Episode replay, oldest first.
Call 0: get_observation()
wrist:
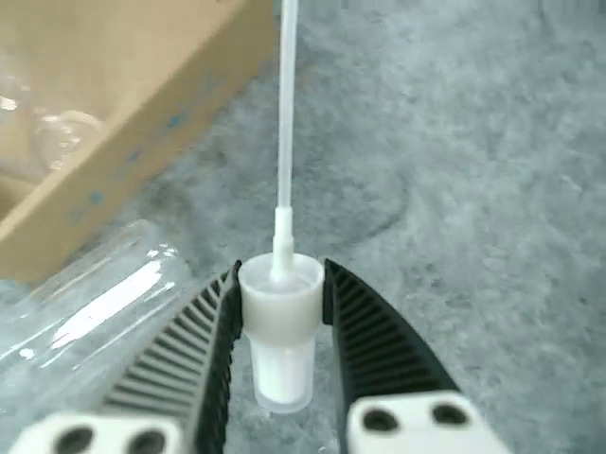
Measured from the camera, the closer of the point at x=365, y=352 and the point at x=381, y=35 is the point at x=365, y=352.
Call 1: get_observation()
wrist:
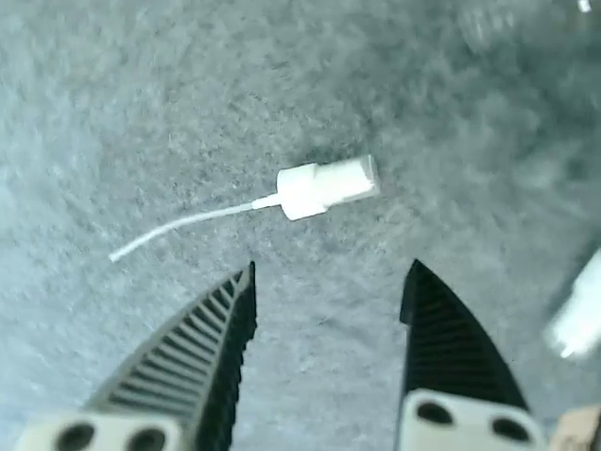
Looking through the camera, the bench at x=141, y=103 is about 218 mm away.
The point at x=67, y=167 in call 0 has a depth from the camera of 167 mm.
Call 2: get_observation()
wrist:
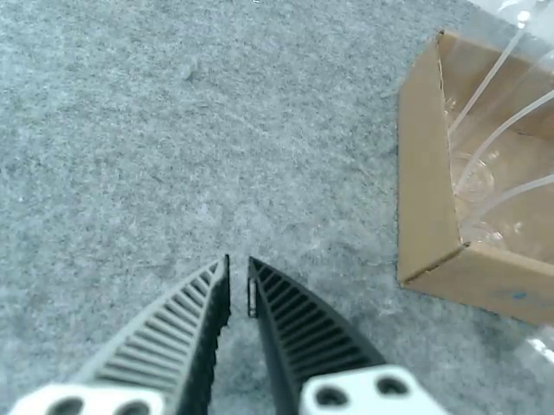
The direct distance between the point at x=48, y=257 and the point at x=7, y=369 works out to 51 mm.
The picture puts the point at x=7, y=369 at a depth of 158 mm.
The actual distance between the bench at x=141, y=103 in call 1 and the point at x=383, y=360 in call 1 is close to 176 mm.
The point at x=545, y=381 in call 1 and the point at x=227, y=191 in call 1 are 167 mm apart.
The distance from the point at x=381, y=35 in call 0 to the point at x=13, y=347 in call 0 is 222 mm.
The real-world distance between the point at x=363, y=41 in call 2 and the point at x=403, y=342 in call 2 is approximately 237 mm.
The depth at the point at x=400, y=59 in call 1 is 174 mm.
